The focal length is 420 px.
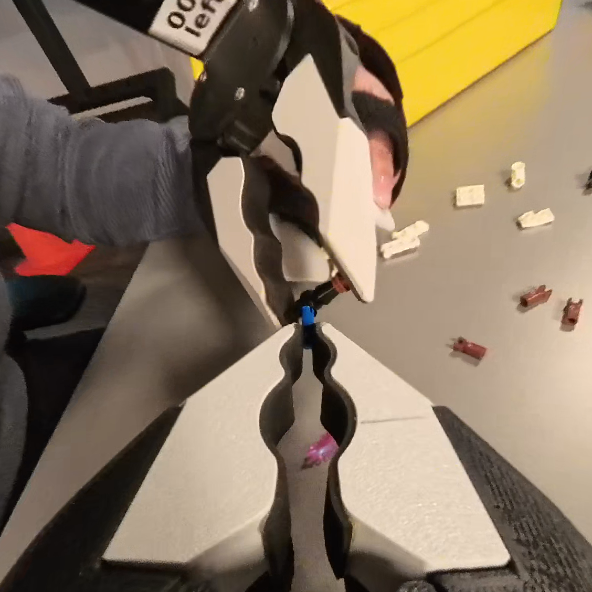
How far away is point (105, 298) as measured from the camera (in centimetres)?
62.9

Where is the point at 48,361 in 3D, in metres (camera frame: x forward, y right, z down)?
(0.409, -0.236, 0.068)

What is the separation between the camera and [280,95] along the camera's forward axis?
0.616 ft

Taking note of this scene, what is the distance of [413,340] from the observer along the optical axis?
0.684 feet

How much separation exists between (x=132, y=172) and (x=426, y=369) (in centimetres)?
27.6

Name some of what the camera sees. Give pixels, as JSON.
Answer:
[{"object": "blue pin", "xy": [306, 317]}]

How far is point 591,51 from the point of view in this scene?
1.264 feet

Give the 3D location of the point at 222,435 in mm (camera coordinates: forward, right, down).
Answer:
(85, -15, 30)

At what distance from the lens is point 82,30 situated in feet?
9.221

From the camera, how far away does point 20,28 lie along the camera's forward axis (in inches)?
111.29

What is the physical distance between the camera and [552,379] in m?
0.172

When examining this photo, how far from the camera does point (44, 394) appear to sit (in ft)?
1.232

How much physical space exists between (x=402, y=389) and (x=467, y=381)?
10.0 centimetres
